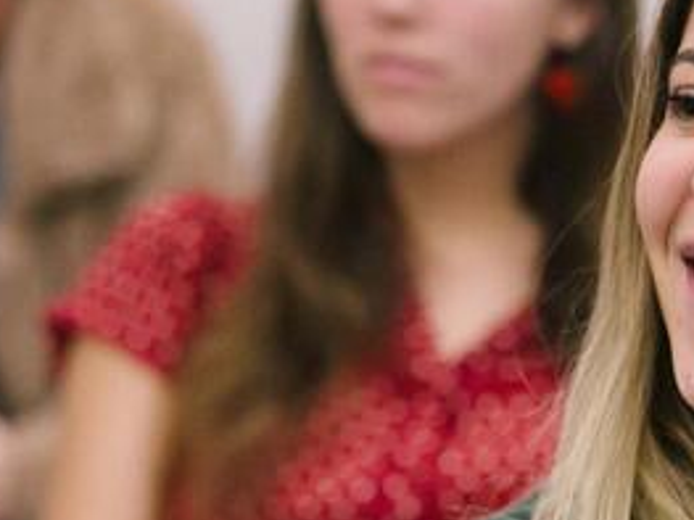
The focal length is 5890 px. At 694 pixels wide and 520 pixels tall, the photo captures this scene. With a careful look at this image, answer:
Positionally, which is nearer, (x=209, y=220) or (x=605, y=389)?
(x=605, y=389)

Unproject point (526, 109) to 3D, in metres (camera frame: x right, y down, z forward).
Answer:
(0.17, -0.14, 5.47)

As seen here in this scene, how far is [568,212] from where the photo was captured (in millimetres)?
5356

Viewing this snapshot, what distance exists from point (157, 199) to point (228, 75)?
1768 millimetres

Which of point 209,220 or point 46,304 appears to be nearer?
point 209,220

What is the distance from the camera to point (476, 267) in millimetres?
5335

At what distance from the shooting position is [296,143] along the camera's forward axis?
17.6ft

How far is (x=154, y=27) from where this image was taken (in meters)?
6.92

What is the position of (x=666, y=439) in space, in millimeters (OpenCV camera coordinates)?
(192, 108, 3535)

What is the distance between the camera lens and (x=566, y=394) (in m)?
3.87

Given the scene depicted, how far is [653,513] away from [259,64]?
438 cm

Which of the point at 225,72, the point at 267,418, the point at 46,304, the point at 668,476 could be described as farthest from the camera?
the point at 225,72

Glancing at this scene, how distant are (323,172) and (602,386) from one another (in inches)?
71.9

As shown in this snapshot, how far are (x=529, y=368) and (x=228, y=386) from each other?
10.3 inches

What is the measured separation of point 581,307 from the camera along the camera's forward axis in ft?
16.0

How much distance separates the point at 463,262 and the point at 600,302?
173 centimetres

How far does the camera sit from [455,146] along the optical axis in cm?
538

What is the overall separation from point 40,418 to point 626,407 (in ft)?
9.49

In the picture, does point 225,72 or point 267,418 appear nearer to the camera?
point 267,418

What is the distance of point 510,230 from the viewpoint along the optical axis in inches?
212

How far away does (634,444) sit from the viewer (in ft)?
11.3

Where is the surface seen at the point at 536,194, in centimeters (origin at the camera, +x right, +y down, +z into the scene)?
(17, -6, 542)

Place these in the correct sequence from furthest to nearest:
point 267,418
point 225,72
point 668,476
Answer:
point 225,72 > point 267,418 > point 668,476
